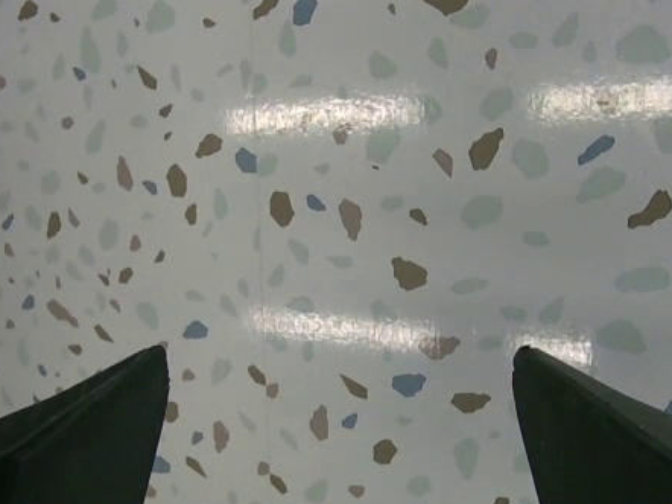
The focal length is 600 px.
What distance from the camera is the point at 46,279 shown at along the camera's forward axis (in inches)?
16.16

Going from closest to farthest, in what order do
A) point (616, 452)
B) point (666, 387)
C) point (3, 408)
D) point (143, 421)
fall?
1. point (616, 452)
2. point (143, 421)
3. point (666, 387)
4. point (3, 408)

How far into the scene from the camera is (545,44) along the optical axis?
10.01 inches

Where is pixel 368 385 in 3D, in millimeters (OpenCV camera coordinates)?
(17, 71, 312)

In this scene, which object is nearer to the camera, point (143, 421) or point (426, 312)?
point (143, 421)

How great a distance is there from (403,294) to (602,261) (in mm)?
93

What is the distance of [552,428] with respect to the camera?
0.392 ft

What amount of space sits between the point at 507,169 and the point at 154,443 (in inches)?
7.64

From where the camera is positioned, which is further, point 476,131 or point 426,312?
point 426,312

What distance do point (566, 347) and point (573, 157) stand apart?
84 mm

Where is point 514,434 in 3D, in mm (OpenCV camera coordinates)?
(86, 87, 280)

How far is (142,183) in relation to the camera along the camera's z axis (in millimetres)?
361

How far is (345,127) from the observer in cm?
29.9

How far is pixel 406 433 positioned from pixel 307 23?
0.21m

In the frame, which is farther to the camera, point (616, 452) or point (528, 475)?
point (528, 475)

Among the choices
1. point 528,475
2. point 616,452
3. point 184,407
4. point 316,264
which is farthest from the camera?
point 184,407

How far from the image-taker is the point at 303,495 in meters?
0.34

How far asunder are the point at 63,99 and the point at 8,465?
13.76 inches

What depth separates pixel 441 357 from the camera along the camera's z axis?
292mm

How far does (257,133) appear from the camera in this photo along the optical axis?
0.32m

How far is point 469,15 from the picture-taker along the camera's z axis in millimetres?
266

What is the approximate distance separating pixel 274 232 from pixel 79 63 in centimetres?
16.7

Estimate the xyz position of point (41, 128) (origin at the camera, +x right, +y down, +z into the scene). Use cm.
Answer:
(-19.0, -7.9, 39.2)
